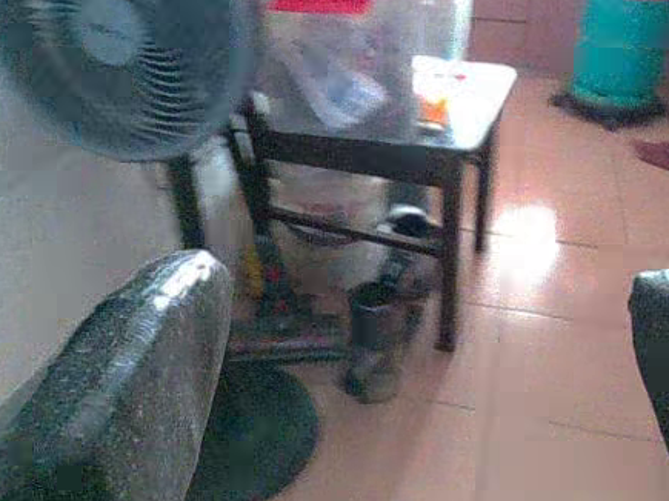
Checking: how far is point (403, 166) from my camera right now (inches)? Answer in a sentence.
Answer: The distance from the camera to point (403, 166) comes out to 36.2 inches.
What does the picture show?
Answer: It shows a room with a tiled floor, a standing fan, and a small table with a clear container on top and clutter below.
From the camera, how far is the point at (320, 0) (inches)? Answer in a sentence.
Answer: The point at (320, 0) has a depth from the camera of 31.3 inches.
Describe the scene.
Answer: A blurry indoor view shows a dark-legged table or stool holding a translucent container, with various items stored underneath. A grey fan stands at the left, and a dark, shiny rounded object is in the foreground. The floor has reddish tiles, and a teal cylindrical object stands at the upper right.
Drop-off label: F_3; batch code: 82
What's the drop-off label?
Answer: The drop-off label is F_3.
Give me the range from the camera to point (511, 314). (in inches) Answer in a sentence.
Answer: From where the picture was taken, point (511, 314) is about 46.6 inches away.
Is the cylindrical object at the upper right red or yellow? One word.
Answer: Teal
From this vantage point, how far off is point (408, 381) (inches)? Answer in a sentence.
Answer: The distance between the lens and point (408, 381) is 42.1 inches.
